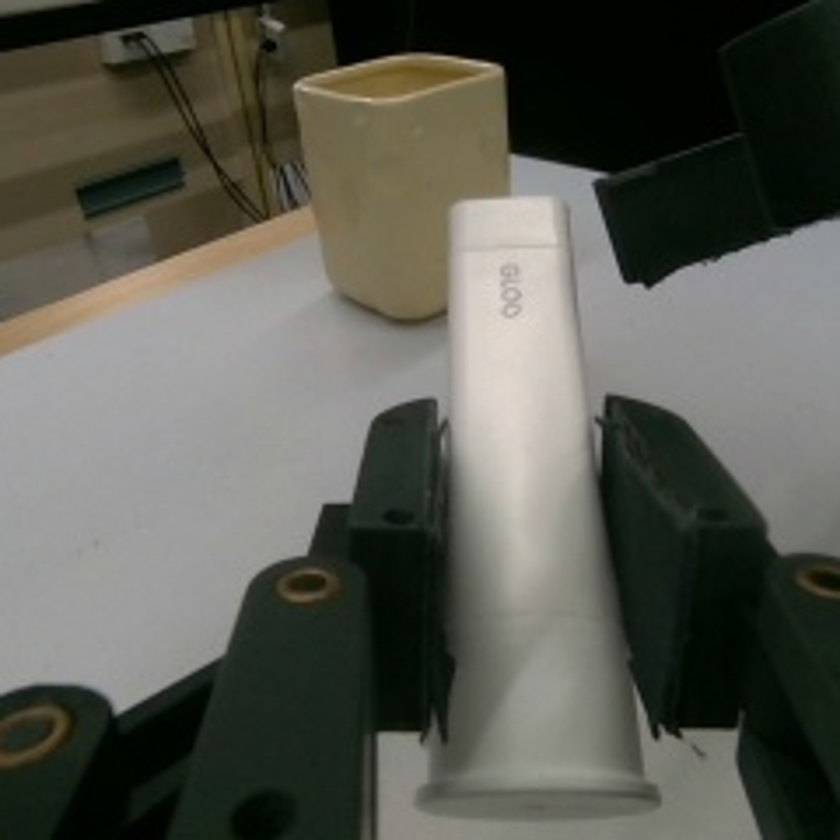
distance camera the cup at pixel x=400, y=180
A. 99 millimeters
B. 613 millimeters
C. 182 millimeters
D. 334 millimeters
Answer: D. 334 millimeters
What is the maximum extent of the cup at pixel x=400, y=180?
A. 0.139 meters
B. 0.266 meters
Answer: A. 0.139 meters
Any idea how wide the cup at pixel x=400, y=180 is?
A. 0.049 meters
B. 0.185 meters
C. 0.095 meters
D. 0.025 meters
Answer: C. 0.095 meters
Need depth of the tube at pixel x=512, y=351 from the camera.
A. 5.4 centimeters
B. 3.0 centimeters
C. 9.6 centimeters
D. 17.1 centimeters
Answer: C. 9.6 centimeters
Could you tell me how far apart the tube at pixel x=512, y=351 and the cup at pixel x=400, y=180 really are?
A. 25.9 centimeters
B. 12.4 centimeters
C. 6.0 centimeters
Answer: A. 25.9 centimeters
